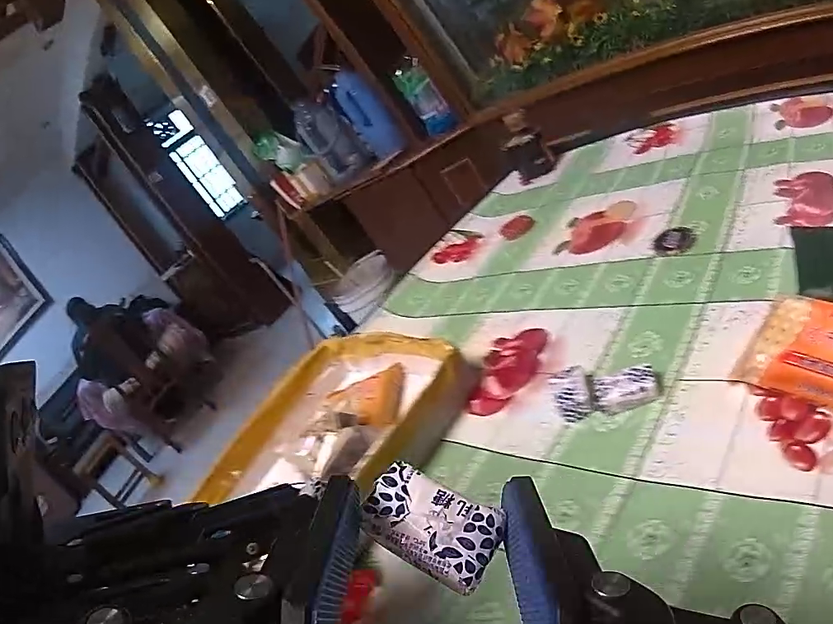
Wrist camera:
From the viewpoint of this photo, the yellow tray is 471mm away.
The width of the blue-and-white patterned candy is 20mm.
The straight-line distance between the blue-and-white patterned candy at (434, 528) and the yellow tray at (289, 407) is 382mm.
